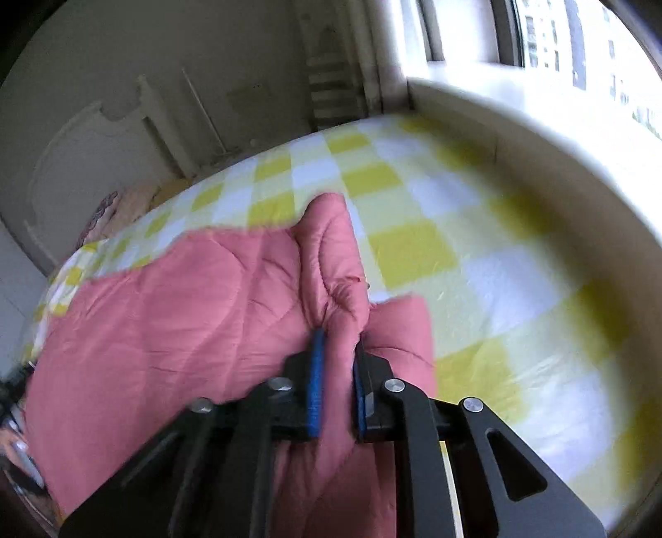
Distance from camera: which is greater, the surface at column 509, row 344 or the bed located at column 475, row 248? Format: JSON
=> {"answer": "bed located at column 475, row 248"}
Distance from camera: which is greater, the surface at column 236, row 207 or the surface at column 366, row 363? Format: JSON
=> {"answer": "surface at column 236, row 207"}
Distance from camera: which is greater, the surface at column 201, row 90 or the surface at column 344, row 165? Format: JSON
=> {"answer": "surface at column 201, row 90"}
